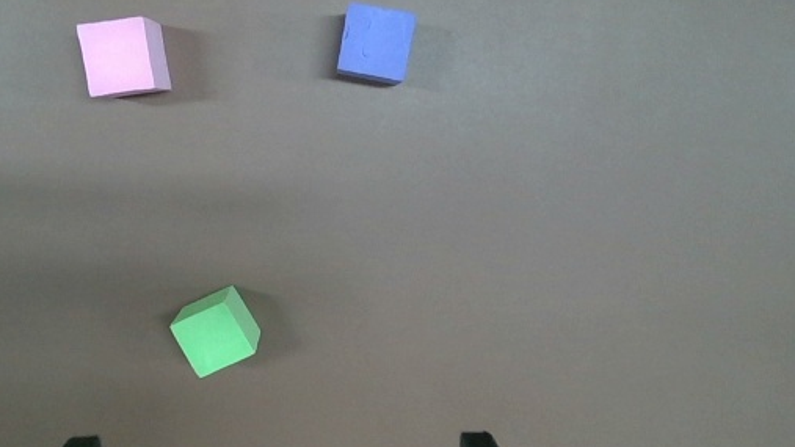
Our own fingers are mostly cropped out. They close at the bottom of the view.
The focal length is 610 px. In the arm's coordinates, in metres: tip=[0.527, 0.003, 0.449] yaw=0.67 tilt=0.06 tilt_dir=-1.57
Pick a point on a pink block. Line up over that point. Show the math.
Pink block: at (123, 49)
Going straight down, the gripper lands at: (325, 206)
Gap right in the picture ≈ -0.172 m
Gap up in the picture ≈ 0.147 m
Picture right, in the arm's axes = (cos(yaw), sin(yaw)) = (cos(0.67), sin(0.67)) = (0.784, 0.621)
Picture up, in the arm's axes = (-sin(yaw), cos(yaw)) = (-0.621, 0.784)
Move = gap right * picture right + gap up * picture up = -0.172 * (0.784, 0.621) + 0.147 * (-0.621, 0.784) = (-0.226, 0.008) m
Target = tip + move = (0.527, 0.003) + (-0.226, 0.008) = (0.301, 0.011) m
Distance to move = sqrt((-0.226)^2 + 0.008^2) = 0.226 m
Lined up to begin with (within 0.02 m)? 0.226 >= 0.02, so no
